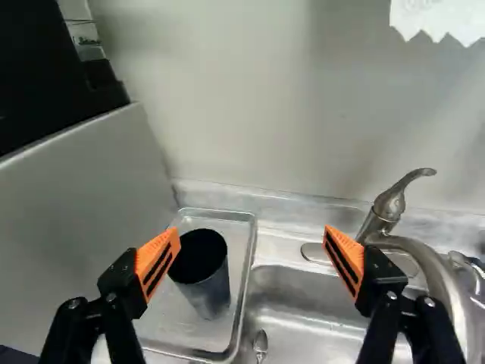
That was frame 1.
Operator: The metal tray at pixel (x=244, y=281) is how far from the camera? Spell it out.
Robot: forty centimetres
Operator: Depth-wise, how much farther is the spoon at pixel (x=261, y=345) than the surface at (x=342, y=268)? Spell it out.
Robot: thirty-two centimetres
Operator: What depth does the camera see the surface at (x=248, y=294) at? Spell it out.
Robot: thirty-eight centimetres
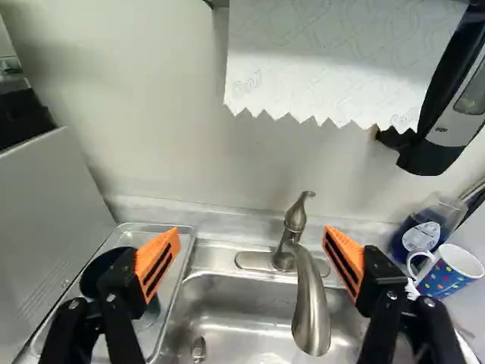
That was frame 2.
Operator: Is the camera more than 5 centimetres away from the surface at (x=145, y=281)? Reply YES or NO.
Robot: YES
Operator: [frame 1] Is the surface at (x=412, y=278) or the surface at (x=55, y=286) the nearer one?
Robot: the surface at (x=55, y=286)
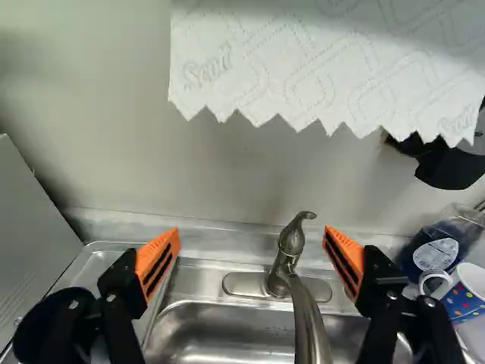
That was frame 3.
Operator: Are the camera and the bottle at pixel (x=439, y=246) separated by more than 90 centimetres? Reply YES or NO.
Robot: NO
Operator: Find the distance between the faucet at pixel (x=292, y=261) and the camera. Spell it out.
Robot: thirty-four centimetres
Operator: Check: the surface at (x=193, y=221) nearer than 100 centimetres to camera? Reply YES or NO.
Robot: YES
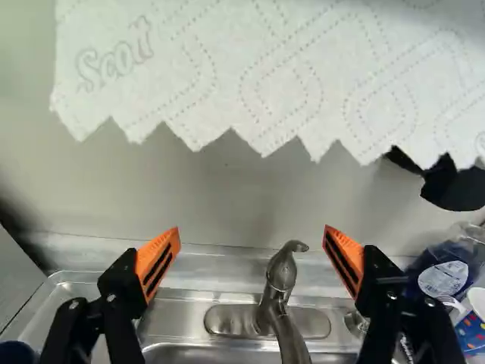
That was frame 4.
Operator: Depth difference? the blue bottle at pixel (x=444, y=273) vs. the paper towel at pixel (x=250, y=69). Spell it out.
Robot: twenty-eight centimetres
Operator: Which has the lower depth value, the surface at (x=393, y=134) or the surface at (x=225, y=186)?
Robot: the surface at (x=393, y=134)
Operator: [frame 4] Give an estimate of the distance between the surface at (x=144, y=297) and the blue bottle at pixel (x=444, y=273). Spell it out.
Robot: fifty-one centimetres
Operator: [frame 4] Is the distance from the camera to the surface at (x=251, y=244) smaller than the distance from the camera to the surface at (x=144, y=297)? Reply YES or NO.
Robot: NO
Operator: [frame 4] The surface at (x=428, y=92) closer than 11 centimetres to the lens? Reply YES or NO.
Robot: YES
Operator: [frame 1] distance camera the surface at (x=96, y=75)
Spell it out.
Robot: twenty-eight centimetres
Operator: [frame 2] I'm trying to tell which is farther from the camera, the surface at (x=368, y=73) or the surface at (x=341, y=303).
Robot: the surface at (x=341, y=303)
